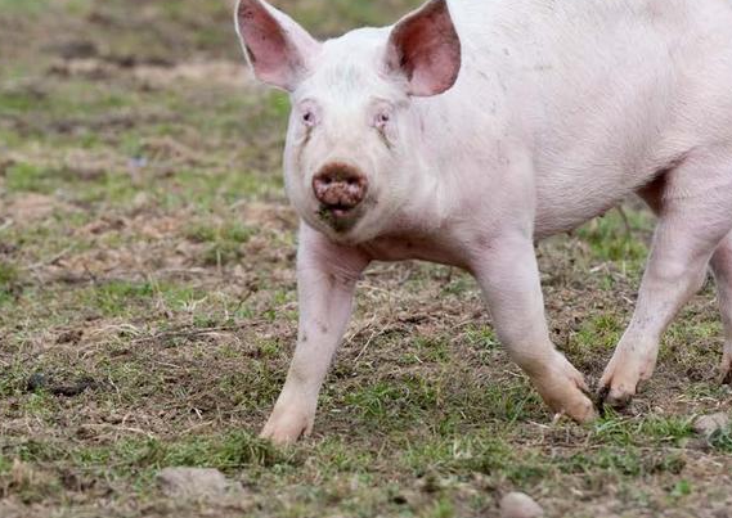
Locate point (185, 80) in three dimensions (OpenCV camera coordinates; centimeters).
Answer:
(-83, -82, 1653)

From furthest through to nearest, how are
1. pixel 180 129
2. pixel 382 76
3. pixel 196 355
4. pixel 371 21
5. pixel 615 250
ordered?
pixel 371 21 → pixel 180 129 → pixel 615 250 → pixel 196 355 → pixel 382 76

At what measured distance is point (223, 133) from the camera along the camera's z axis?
1457cm

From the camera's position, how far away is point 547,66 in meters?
8.46

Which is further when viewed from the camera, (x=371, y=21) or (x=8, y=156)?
(x=371, y=21)

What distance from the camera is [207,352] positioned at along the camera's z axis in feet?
31.5

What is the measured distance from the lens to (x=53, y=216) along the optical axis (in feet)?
39.7

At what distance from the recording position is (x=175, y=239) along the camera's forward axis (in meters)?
11.6

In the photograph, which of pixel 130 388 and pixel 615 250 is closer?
pixel 130 388

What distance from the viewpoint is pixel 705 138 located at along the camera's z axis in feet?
28.5

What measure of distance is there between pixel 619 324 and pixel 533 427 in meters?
1.80

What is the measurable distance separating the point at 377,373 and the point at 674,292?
981mm

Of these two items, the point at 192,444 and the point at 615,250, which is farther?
the point at 615,250

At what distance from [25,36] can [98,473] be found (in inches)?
421

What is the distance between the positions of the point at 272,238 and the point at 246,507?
13.8 ft

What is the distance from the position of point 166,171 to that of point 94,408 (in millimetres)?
4609

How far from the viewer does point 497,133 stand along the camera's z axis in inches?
319

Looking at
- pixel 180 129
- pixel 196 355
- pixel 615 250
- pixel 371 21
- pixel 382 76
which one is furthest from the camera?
pixel 371 21

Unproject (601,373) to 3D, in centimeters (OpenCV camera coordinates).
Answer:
(61, 30, 936)

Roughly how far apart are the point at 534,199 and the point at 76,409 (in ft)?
4.14

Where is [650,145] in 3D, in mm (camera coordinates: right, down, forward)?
(688, -274, 8693)

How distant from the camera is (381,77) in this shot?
7.73 meters

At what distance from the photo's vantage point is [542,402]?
8803 mm
